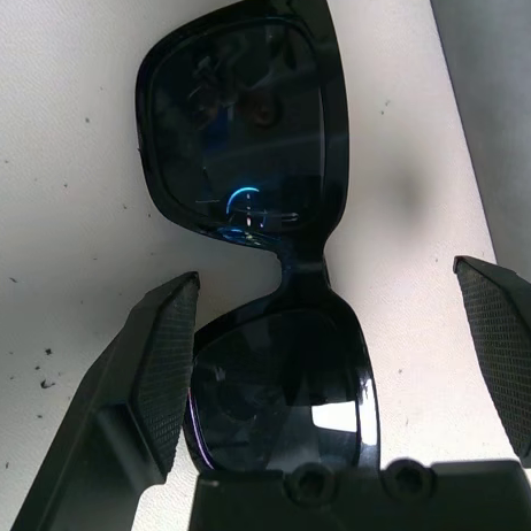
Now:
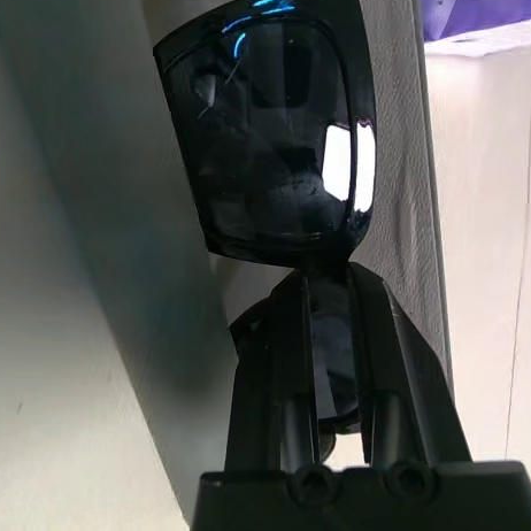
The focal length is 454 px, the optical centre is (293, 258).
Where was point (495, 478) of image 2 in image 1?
on the gripper
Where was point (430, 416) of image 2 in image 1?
on the gripper
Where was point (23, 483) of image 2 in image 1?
[451, 321]
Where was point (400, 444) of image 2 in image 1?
on the gripper
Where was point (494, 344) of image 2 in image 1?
out of view
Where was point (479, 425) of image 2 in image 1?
out of view
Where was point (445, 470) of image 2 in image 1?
on the gripper
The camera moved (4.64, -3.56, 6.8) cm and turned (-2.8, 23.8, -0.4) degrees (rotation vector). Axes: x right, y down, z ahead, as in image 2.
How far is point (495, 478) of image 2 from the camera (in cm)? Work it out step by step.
Same point in image 1: it moves with the camera, so can't triangulate
Estimated depth: about 6.0 cm
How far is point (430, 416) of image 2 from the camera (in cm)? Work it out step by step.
Same point in image 1: it moves with the camera, so can't triangulate
Estimated depth: about 7.8 cm
